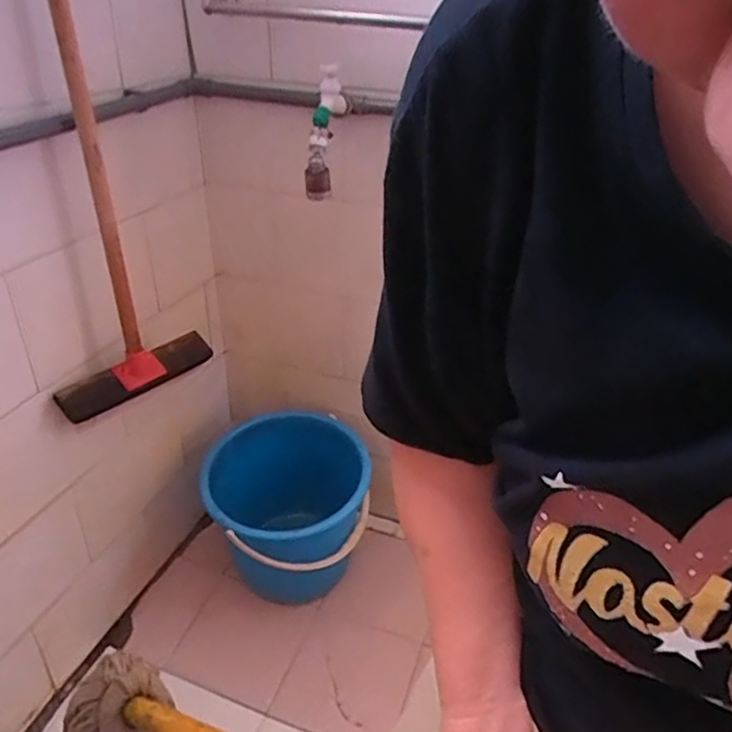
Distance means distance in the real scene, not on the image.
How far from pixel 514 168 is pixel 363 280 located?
0.955 m

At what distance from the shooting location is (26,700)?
110.7 cm

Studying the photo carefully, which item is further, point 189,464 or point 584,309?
point 189,464

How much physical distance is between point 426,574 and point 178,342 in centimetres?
82.0

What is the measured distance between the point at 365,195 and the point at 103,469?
686mm

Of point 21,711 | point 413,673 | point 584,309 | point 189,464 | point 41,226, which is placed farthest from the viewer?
point 189,464

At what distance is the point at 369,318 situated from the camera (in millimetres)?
1220

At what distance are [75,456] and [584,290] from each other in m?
1.016

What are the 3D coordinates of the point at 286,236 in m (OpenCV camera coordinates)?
(-0.147, -0.238, 1.149)

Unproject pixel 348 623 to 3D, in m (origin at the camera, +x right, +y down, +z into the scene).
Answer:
(-0.039, 0.569, 1.375)

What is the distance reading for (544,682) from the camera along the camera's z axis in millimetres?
370

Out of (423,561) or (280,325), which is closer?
(423,561)

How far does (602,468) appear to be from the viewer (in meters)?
0.216

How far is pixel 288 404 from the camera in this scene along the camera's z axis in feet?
4.970

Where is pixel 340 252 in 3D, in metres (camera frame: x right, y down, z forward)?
(-0.047, -0.209, 1.145)

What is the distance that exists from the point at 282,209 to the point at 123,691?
0.768 metres

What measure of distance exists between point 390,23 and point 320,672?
1215mm

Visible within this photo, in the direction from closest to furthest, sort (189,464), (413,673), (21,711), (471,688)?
1. (471,688)
2. (21,711)
3. (413,673)
4. (189,464)

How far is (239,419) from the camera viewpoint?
1.552m

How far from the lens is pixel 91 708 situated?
0.731 metres

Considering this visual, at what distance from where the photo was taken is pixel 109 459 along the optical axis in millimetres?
1143

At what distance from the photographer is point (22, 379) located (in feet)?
3.072

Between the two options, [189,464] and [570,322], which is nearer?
[570,322]
